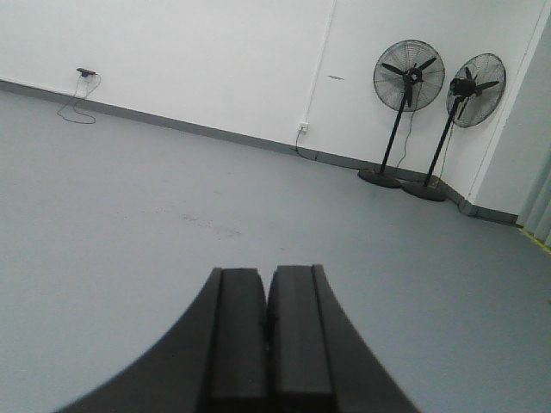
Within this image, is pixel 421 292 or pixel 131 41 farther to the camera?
pixel 131 41

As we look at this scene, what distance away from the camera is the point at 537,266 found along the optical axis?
104.25 inches

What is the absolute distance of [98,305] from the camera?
58.73 inches

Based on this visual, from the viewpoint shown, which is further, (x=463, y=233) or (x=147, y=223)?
(x=463, y=233)

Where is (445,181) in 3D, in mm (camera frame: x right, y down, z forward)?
(1650, -53, 3806)

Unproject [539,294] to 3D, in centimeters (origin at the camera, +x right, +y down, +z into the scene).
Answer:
(149.3, 57.6, 228.3)

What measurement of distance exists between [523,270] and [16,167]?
9.847 feet

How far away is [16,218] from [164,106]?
85.74 inches

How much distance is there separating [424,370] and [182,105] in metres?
3.03

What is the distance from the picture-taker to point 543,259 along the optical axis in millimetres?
2781

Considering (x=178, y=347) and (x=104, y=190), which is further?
(x=104, y=190)

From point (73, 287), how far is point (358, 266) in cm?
131.7

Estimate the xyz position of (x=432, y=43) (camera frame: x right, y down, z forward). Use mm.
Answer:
(1461, -1218, 3629)

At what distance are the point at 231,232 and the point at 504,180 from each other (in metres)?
2.31

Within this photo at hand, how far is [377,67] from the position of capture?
12.068 ft

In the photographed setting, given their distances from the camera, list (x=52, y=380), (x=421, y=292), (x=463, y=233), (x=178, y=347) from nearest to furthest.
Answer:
(x=178, y=347), (x=52, y=380), (x=421, y=292), (x=463, y=233)

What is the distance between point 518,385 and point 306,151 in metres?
2.70

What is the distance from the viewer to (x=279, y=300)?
4.31 inches

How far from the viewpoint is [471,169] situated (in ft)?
11.32

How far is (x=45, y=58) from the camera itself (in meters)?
3.78

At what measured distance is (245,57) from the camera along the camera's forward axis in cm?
372.6

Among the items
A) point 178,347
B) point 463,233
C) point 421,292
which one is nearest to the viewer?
point 178,347

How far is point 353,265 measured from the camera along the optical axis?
2.16m
